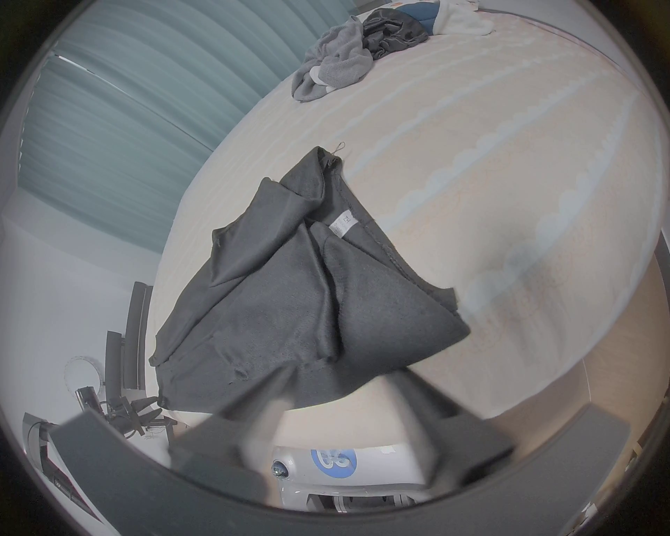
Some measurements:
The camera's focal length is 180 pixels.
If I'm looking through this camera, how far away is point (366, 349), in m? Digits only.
0.114
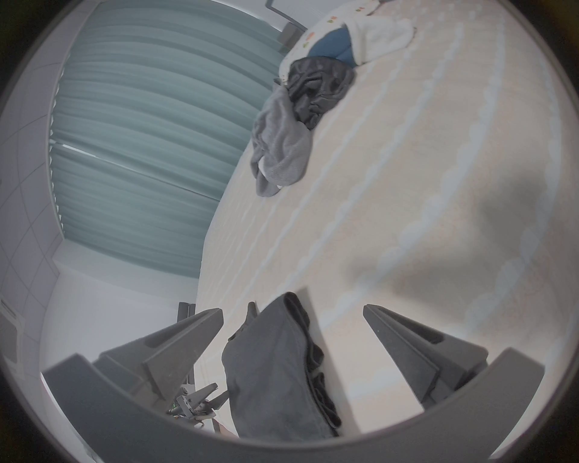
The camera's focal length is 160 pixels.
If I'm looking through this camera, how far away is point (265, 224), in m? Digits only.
0.337
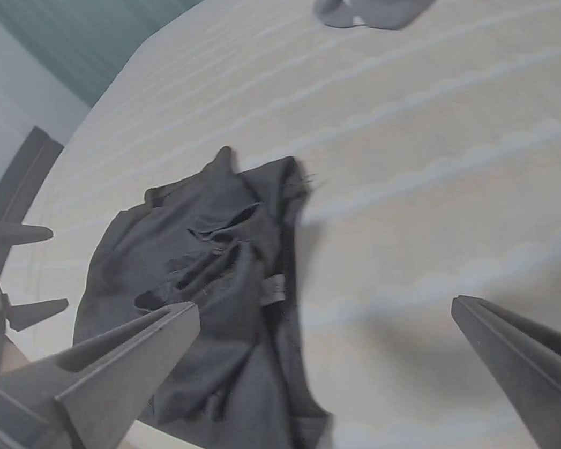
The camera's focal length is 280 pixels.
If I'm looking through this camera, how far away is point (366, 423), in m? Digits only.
0.139
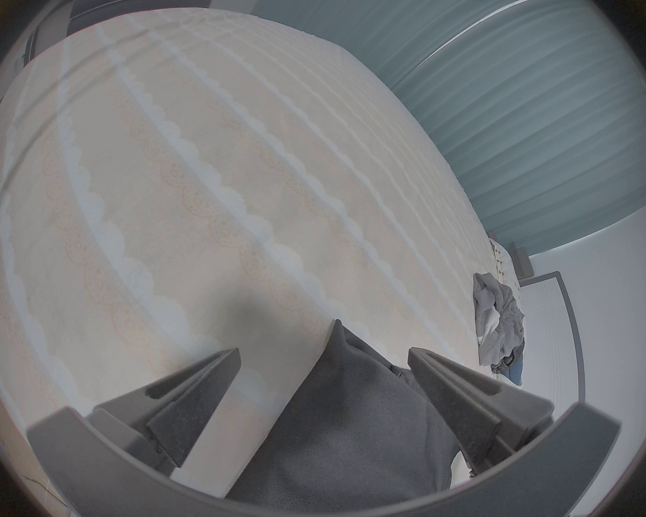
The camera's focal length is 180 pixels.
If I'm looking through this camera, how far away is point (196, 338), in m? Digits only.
0.083
